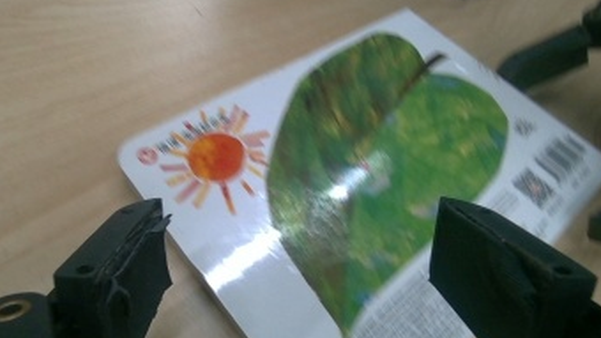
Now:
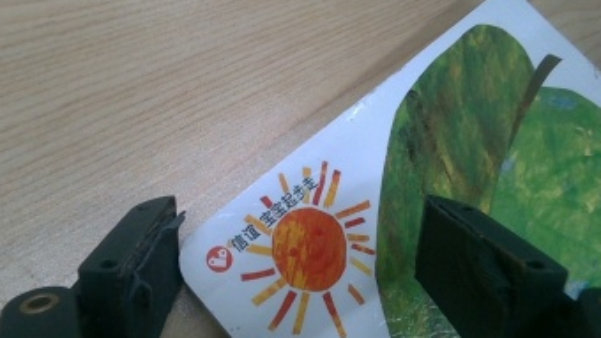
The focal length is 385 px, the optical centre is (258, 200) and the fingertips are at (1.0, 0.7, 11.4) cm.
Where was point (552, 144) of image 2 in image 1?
[433, 109]
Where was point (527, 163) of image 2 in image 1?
[409, 119]
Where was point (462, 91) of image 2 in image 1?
[357, 71]
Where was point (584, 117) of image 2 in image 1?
[466, 95]
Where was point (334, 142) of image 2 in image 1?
[246, 94]
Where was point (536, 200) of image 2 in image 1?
[414, 144]
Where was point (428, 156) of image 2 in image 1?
[322, 109]
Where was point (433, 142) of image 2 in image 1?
[328, 101]
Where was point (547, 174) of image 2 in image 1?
[426, 127]
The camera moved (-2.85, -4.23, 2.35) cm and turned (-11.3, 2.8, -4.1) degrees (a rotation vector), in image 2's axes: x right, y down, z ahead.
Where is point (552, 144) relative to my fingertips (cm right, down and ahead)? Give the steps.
Match in image 1: (433, 109)
Lens distortion: small
Without the rotation = (433, 109) rotated by (11.3, -2.8, 4.1) degrees = (430, 40)
Disparity in x = 430 − 552 = -122 px
Pixels from centre = 430 − 258 = 172 px
Depth = (focal length × move right − pixels from centre × move ahead) / disparity = (385 × (-2.85) − 172 × 2.35) / (-122) = (-1097.25 − 404.2) / (-122) = -1501.45 / (-122) = 12.3 cm
Right of the camera = (x − centre x) × depth / focal length = (552 − 258) × 12.3 / 385 = 9.4 cm
Down from the camera = (y − centre y) × depth / focal length = (144 − 200) × 12.3 / 385 = -1.8 cm
Offset = (right, down, depth) − fingertips = (9.4, -1.8, 12.3) − (1.0, 0.7, 11.4) = (8.4, -2.5, 0.9) cm
Between the fingers? no
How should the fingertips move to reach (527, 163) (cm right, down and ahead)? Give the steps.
Match in image 1: (409, 119)
Lens distortion: small
Without the rotation = (409, 119) rotated by (11.3, -2.8, 4.1) degrees = (404, 49)
Disparity in x = 404 − 527 = -123 px
Pixels from centre = 404 − 258 = 146 px
Depth = (focal length × move right − pixels from centre × move ahead) / disparity = (385 × (-2.85) − 146 × 2.35) / (-123) = (-1097.25 − 343.1) / (-123) = -1440.35 / (-123) = 11.7 cm
Right of the camera = (x − centre x) × depth / focal length = (527 − 258) × 11.7 / 385 = 8.2 cm
Down from the camera = (y − centre y) × depth / focal length = (163 − 200) × 11.7 / 385 = -1.1 cm
Offset = (right, down, depth) − fingertips = (8.2, -1.1, 11.7) − (1.0, 0.7, 11.4) = (7.2, -1.8, 0.3) cm
Between the fingers? no
